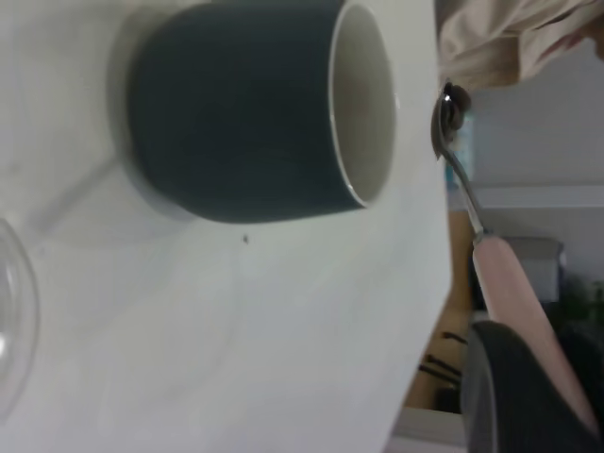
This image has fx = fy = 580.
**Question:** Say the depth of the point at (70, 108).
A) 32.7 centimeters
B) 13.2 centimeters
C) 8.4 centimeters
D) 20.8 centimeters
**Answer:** D

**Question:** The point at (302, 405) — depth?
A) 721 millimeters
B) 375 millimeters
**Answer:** B

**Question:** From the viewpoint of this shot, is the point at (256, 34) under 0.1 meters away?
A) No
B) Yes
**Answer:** A

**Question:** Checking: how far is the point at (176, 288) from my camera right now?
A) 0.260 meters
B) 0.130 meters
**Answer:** A

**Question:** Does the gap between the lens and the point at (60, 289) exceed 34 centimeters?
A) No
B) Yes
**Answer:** A

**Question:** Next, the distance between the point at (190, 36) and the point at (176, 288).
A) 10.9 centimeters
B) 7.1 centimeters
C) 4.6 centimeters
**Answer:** A

